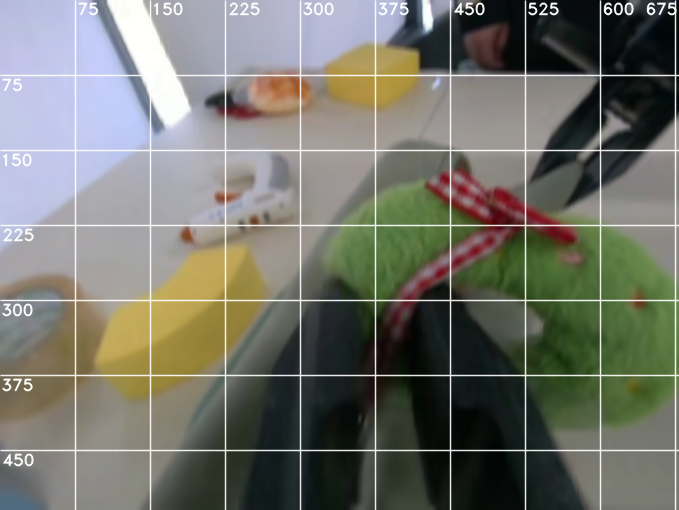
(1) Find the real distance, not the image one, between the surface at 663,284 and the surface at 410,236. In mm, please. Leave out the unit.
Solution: 48
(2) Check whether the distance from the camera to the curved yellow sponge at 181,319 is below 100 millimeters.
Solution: No.
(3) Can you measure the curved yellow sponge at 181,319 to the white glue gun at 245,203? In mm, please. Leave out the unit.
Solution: 151
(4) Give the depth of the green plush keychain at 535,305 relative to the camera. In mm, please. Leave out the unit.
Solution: 84
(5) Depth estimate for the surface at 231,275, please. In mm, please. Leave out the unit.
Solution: 307
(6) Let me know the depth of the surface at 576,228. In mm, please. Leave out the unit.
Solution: 83
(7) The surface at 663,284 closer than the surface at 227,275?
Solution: Yes.
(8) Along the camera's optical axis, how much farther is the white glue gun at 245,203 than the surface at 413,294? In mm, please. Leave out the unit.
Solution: 325
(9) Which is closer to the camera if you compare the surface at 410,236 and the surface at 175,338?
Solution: surface at 410,236
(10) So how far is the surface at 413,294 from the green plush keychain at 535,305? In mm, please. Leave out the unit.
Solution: 27
